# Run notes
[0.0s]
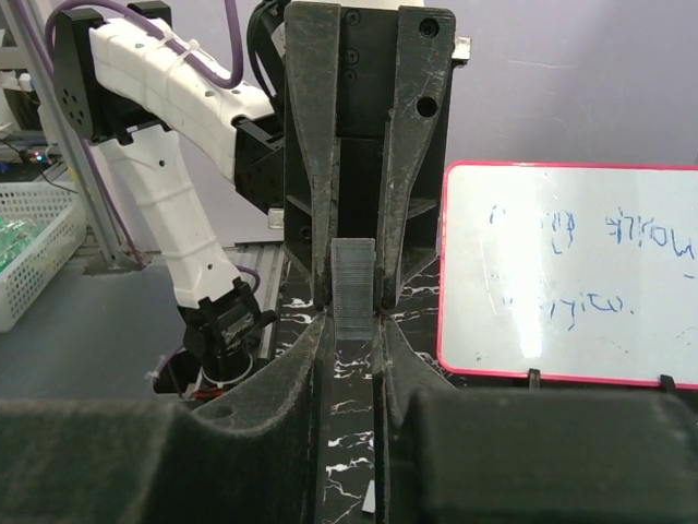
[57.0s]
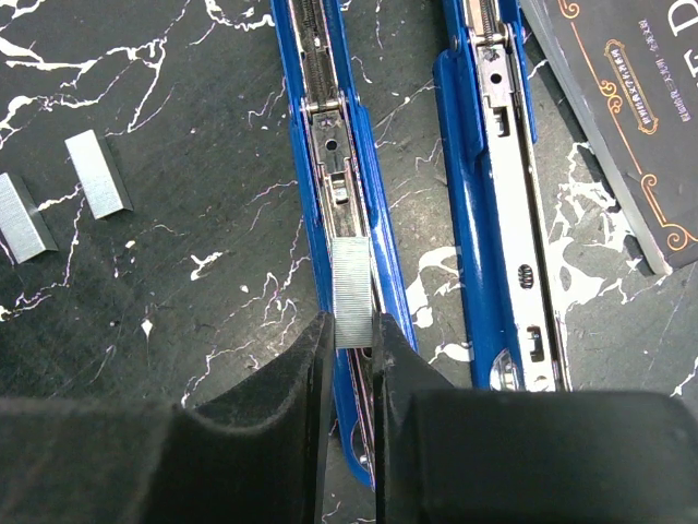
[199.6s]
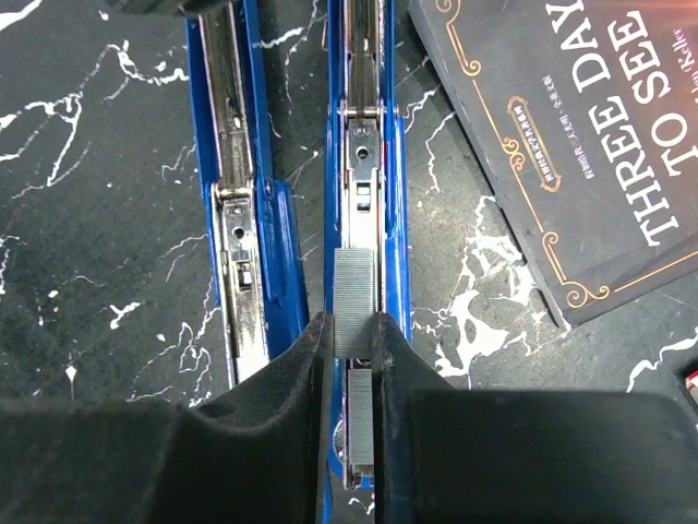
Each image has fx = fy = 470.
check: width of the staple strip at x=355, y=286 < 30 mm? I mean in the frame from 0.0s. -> Yes
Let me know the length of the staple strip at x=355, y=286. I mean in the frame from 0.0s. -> I'd say 31 mm.
